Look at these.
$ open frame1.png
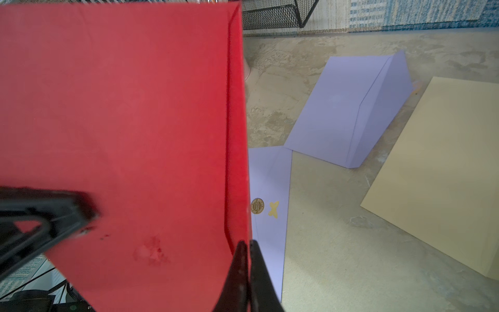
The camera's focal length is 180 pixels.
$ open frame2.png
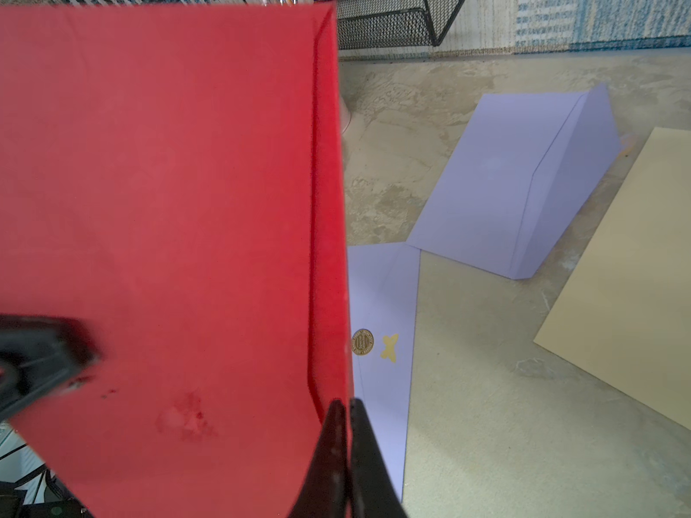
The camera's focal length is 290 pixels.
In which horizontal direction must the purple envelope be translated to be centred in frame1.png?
left

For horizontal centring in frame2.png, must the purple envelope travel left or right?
left

